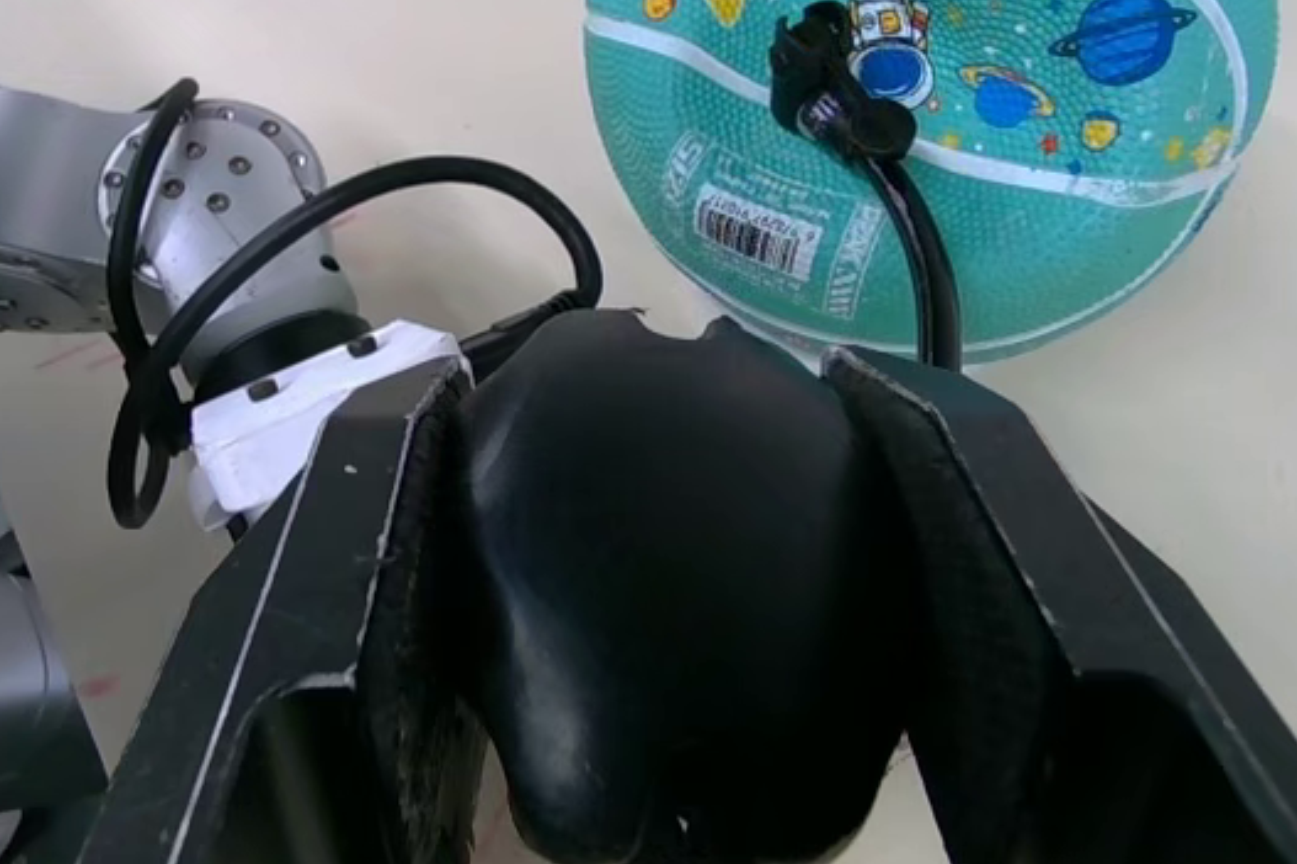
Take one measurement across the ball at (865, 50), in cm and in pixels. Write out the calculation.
Real span: about 16.4 cm
Opposite edges: (586, 50), (1273, 50)
Span in the image = 1273 - 586 = 687 px
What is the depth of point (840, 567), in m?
0.071
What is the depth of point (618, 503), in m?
0.072
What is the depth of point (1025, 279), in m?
0.229
